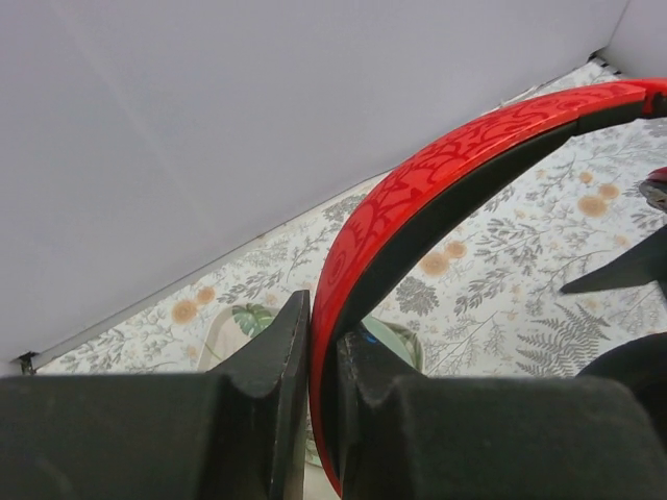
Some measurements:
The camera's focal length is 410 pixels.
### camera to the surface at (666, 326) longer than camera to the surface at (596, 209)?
No.

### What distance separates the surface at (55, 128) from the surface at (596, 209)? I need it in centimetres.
The surface at (55, 128) and the surface at (596, 209) are 72.3 centimetres apart.

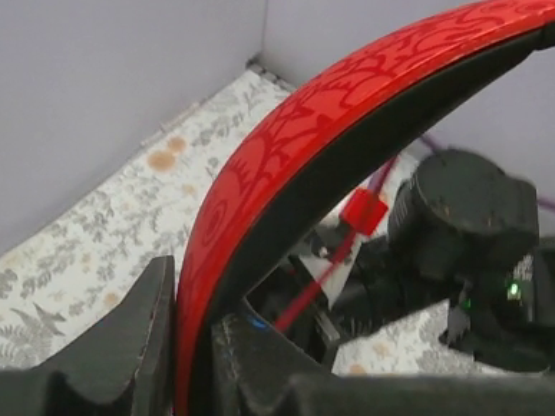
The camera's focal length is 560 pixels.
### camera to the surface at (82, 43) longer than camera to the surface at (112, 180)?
No.

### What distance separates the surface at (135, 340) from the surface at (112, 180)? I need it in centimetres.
The surface at (135, 340) and the surface at (112, 180) are 73.4 centimetres apart.

